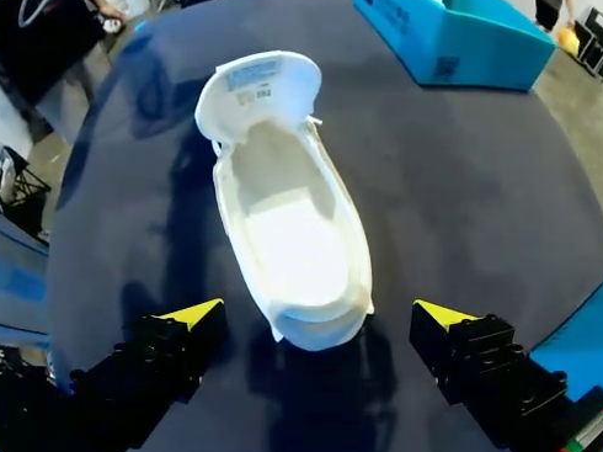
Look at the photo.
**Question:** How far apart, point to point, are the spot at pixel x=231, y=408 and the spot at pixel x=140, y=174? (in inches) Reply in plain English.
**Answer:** The 3D distance between the spot at pixel x=231, y=408 and the spot at pixel x=140, y=174 comes to 12.0 inches.

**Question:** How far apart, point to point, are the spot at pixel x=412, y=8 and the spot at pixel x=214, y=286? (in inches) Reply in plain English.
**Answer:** The 3D distance between the spot at pixel x=412, y=8 and the spot at pixel x=214, y=286 comes to 18.1 inches.

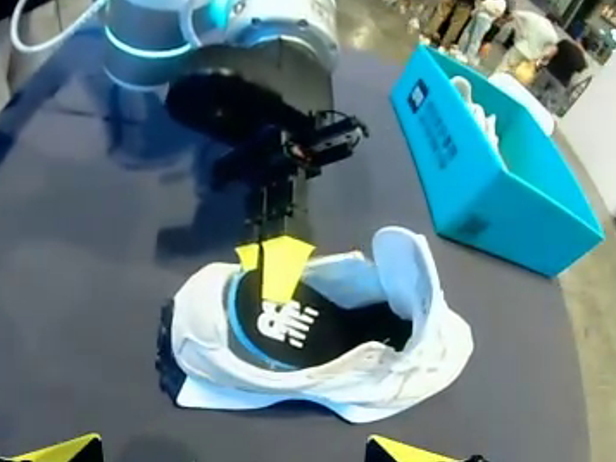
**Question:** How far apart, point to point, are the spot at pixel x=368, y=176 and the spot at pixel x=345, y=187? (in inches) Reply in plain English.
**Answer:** The 3D distance between the spot at pixel x=368, y=176 and the spot at pixel x=345, y=187 comes to 2.1 inches.

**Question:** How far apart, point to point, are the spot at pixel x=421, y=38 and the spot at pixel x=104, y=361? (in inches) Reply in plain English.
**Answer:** The 3D distance between the spot at pixel x=421, y=38 and the spot at pixel x=104, y=361 comes to 210.0 inches.

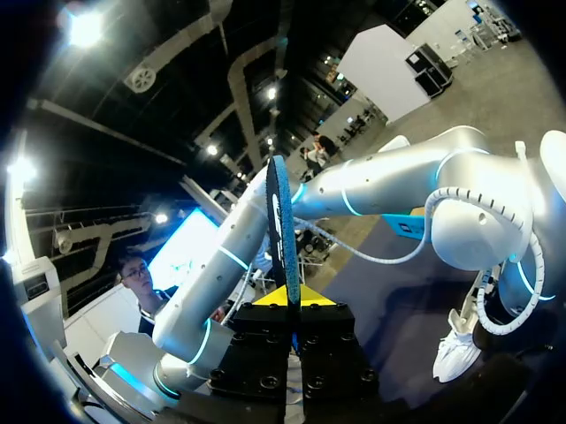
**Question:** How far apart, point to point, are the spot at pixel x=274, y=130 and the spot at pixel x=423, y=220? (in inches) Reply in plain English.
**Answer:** The 3D distance between the spot at pixel x=274, y=130 and the spot at pixel x=423, y=220 comes to 302.2 inches.

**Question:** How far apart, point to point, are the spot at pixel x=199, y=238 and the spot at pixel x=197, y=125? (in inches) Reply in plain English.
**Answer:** The 3D distance between the spot at pixel x=199, y=238 and the spot at pixel x=197, y=125 comes to 189.7 inches.

